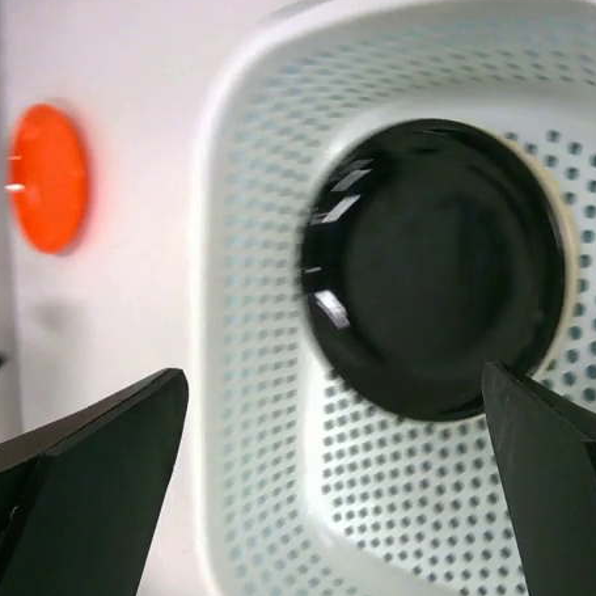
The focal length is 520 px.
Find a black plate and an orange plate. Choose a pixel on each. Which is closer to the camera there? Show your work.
Black plate: pixel (432, 254), depth ≈ 25.8 cm
Orange plate: pixel (49, 169), depth ≈ 53.2 cm
Comparison: 25.8 < 53.2
Closer: black plate
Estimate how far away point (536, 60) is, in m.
0.221
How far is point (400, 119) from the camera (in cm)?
29.4
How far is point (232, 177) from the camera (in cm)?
28.9
